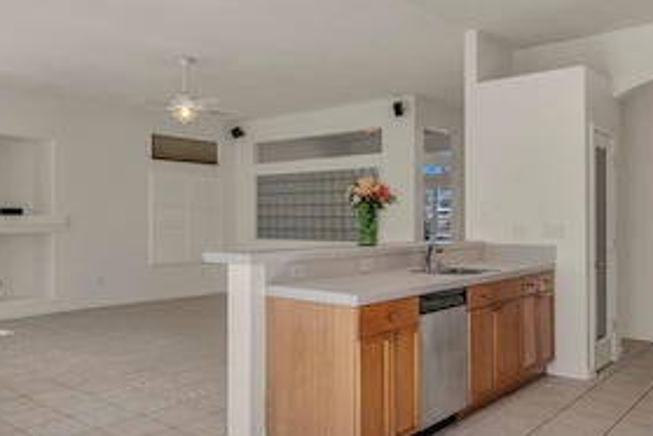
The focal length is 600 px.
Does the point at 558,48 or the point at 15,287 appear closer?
the point at 558,48

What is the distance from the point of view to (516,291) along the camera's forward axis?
428 cm

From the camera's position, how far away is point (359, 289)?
9.85 feet

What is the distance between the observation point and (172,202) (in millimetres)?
9187

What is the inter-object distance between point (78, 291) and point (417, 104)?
523 cm

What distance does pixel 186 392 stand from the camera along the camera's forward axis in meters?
4.26

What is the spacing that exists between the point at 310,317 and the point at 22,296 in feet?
20.7

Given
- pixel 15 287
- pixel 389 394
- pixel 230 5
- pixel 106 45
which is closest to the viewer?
pixel 389 394

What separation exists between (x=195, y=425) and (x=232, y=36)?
10.9 feet

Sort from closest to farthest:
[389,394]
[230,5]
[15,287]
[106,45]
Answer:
1. [389,394]
2. [230,5]
3. [106,45]
4. [15,287]

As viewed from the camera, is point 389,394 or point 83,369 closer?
point 389,394

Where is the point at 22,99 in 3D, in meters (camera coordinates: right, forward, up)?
(-3.86, 7.30, 1.49)

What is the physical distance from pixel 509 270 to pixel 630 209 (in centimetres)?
256

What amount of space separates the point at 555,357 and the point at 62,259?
6033 millimetres

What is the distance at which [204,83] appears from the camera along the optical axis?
23.4ft

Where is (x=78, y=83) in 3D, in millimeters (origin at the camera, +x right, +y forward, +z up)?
(-3011, 7018, 1618)

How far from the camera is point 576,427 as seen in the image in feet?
12.2

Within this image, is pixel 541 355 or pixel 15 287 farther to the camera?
pixel 15 287

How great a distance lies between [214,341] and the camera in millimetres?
6091

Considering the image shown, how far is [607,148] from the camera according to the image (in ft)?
17.0

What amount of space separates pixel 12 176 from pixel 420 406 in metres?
6.75

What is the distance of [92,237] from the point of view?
8.09 meters

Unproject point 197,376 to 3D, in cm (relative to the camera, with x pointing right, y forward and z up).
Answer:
(-104, 471, -125)
